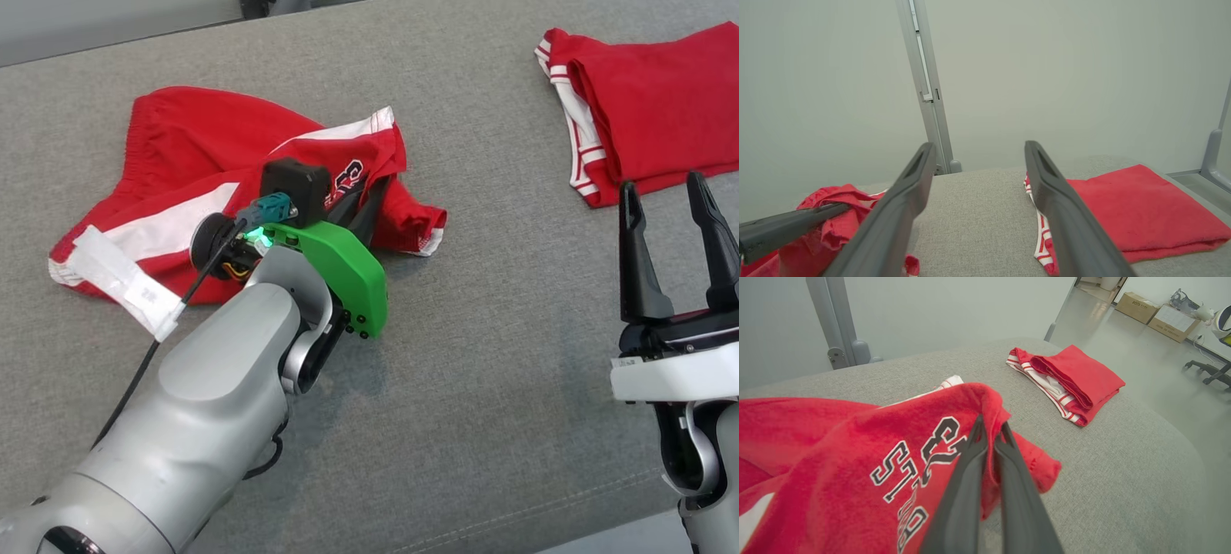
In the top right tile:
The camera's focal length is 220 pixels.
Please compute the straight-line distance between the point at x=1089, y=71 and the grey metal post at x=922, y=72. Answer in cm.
That's roughly 50.3 cm.

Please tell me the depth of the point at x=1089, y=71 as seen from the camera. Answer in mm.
Roughly 681 mm.

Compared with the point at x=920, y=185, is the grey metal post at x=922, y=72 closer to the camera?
nope

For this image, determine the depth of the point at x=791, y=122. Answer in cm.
Maybe 66.0 cm.

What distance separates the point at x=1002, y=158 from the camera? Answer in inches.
Somewhere near 30.2 in.

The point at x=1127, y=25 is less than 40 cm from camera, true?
nope

